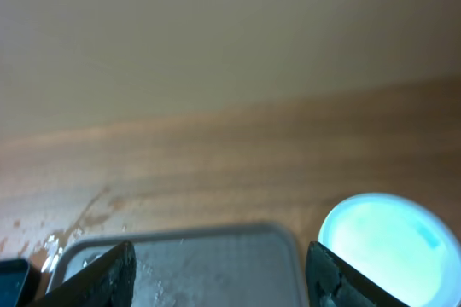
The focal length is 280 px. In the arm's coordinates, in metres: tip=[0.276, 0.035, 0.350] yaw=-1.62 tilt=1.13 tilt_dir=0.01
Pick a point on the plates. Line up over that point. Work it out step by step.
Plates: pixel (393, 243)
Where the gripper would land: below the picture
Error right in the picture ≈ 0.225 m
Error up in the picture ≈ 0.131 m
Picture right, in the arm's axes = (cos(yaw), sin(yaw)) = (cos(-1.62), sin(-1.62)) = (-0.049, -0.999)
Picture up, in the arm's axes = (-sin(yaw), cos(yaw)) = (0.999, -0.049)
Move = error right × picture right + error up × picture up = 0.225 × (-0.049, -0.999) + 0.131 × (0.999, -0.049) = (0.120, -0.231) m
Goal = tip + move = (0.276, 0.035) + (0.120, -0.231) = (0.396, -0.196) m
Distance to move = √(0.120² + (-0.231)²) = 0.260 m
Lined up to begin with (within 0.02 m)? 0.260 ≥ 0.02, so no
